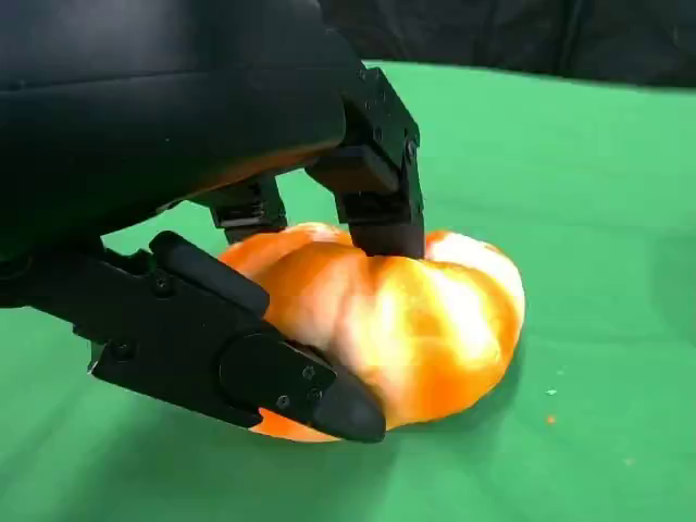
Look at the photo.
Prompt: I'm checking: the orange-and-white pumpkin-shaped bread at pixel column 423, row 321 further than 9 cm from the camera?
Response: Yes

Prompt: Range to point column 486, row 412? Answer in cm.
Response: 15.2 cm

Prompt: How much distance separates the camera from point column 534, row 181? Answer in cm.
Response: 28.0 cm

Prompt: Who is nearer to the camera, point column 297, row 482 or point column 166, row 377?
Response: Point column 166, row 377

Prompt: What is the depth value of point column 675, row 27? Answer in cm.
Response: 72.6 cm

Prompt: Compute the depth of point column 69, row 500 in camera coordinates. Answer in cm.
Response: 13.6 cm

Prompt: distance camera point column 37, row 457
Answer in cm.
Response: 14.8 cm

